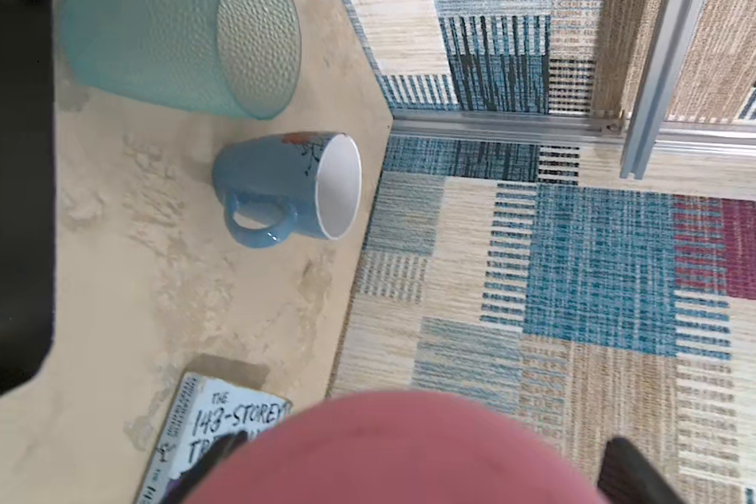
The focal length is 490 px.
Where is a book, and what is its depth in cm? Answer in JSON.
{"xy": [217, 409], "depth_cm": 39.6}
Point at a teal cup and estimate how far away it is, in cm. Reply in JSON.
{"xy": [182, 38], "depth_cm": 23.9}
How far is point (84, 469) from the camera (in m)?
0.31
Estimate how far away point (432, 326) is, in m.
0.70
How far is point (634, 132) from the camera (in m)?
0.61
